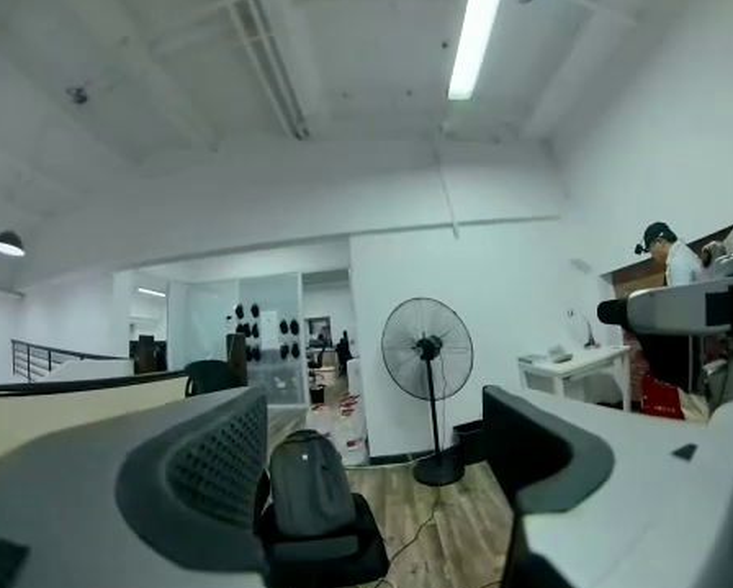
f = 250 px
| farther target (the surface at <274, 487>, the surface at <452, 264>) | The surface at <452, 264>. |
| measured depth of the surface at <324, 426> | 237 cm. |
| depth offset the surface at <229, 239> relative to the surface at <308, 100> | 42 cm. |
| sensor-to-surface at <476, 279> distance | 219 cm. |
| estimated depth of the surface at <292, 267> | 440 cm. |
